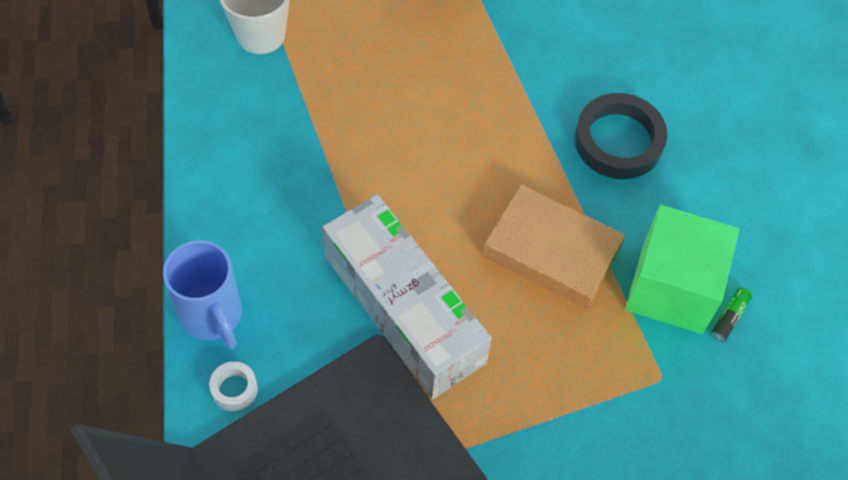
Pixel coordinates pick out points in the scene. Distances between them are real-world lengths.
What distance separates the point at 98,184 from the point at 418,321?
4.437ft

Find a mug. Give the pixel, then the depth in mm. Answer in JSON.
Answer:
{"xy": [201, 279], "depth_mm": 1274}

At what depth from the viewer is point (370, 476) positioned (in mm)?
1183

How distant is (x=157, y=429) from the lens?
2.133 m

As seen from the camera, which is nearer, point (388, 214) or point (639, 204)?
point (388, 214)

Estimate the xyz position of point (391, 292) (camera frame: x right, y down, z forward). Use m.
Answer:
(-0.033, 0.054, 1.213)

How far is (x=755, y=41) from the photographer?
147.0 centimetres

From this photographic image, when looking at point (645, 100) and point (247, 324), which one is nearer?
point (247, 324)

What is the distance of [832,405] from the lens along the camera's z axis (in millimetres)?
1246

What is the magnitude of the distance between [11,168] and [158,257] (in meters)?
0.373

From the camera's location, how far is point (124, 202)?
2351mm

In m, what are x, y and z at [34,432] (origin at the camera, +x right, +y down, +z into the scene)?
(-0.702, 0.347, 2.123)

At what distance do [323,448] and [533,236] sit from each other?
12.79 inches

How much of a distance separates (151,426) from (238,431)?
3.257 feet

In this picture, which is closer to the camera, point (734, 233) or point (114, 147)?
point (734, 233)

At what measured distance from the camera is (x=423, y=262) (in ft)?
4.035

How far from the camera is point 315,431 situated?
120.2 cm

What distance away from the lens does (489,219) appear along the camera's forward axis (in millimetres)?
1338
